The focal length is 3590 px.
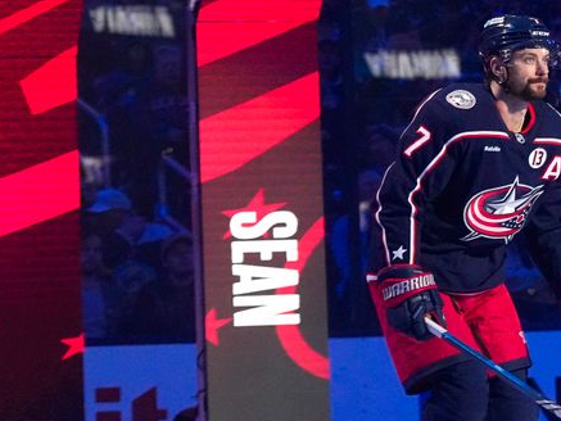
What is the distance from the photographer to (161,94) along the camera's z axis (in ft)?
51.3

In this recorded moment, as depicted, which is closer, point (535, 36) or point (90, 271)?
point (535, 36)

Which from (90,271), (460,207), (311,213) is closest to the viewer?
(460,207)

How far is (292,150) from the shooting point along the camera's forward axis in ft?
39.5

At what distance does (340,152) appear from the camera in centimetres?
1556

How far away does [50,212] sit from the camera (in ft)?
40.1

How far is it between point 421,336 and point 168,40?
19.6 feet

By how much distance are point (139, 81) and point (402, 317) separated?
587 centimetres

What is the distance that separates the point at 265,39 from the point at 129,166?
3.55 meters

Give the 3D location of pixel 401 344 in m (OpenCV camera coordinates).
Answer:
(0.34, 0.38, 10.25)

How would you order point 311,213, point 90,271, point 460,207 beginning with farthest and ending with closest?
point 90,271, point 311,213, point 460,207

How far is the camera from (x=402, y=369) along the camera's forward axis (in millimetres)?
10234

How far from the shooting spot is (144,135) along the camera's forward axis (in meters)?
15.6

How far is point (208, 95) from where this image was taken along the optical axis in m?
11.9

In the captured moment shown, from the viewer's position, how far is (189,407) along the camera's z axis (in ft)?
47.0

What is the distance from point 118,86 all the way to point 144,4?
43cm

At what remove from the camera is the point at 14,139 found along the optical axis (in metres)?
12.1

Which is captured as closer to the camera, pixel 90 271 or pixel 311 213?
pixel 311 213

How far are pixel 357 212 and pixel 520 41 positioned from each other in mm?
5314

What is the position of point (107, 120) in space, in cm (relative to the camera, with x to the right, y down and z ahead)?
(-75, -39, 1551)

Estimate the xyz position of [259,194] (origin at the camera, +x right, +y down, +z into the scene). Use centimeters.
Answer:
(-7, -5, 1195)

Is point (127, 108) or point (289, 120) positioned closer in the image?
point (289, 120)

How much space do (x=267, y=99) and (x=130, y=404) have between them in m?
2.52
